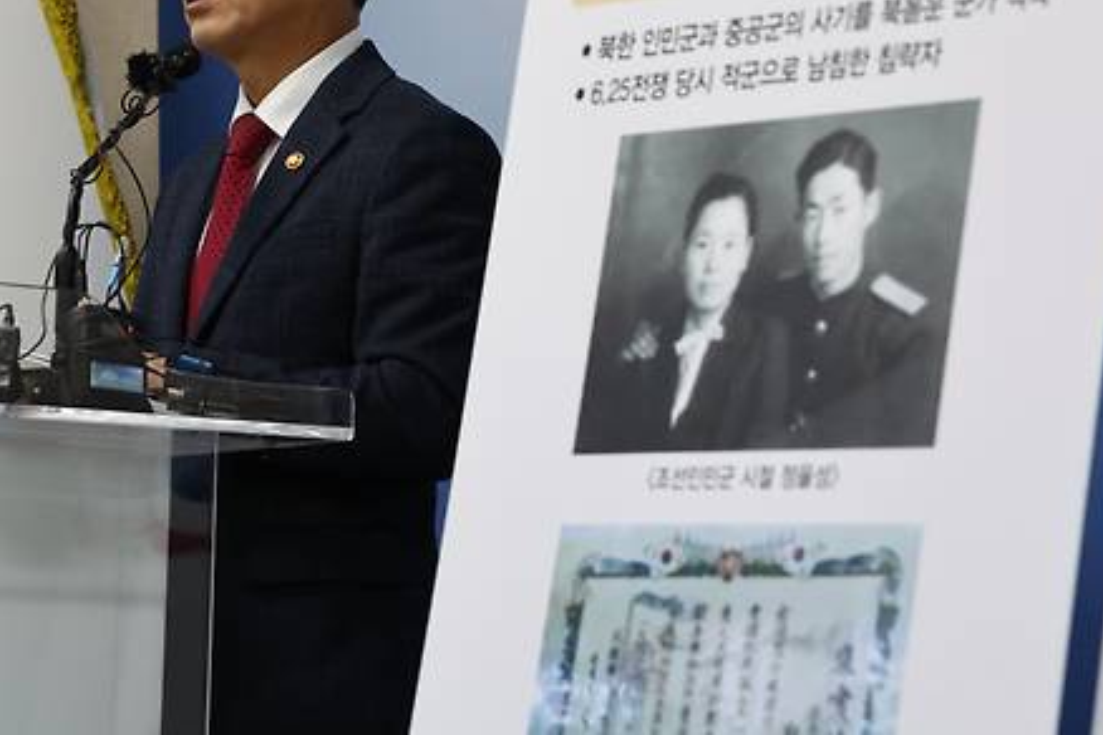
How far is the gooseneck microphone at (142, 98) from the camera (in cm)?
236.1
